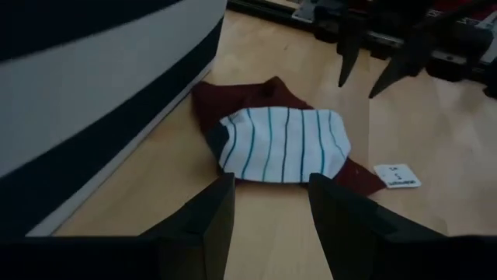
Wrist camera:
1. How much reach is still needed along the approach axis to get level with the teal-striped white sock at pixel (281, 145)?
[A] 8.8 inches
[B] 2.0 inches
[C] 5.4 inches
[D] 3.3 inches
C
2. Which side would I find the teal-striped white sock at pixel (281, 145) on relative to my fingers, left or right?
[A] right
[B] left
A
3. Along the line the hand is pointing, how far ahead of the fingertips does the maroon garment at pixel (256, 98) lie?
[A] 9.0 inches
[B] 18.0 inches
A
